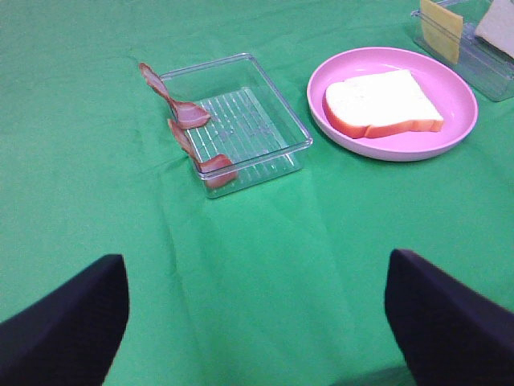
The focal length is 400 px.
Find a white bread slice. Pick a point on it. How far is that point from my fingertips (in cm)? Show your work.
Where the fingertips would meet: pixel (255, 279), depth ≈ 12.1 cm
White bread slice: pixel (375, 104), depth ≈ 50.4 cm
Forward = object depth − fingertip depth = 50.4 − 12.1 = 38.3 cm
Right of the fingertips ≈ 15.2 cm
Down from the fingertips ≈ -12.1 cm
Total distance = √(forward² + right² + down²) = √(38.3² + 15.2² + (-12.1)²) = 42.9 cm
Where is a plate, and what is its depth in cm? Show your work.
Location: (452, 96)
Edges: (308, 87), (476, 121)
Size in pixels = √((476 − 308)² + (121 − 87)²) = 171 px
Actual size ≈ 20.8 cm
Depth = focal length × actual size / size in pixels = 400 × 20.8 / 171 = 48.7 cm
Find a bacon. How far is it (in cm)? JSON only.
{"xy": [191, 116], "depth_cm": 53.0}
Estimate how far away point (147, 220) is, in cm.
42.8
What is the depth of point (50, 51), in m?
0.64
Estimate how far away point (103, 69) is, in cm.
60.9
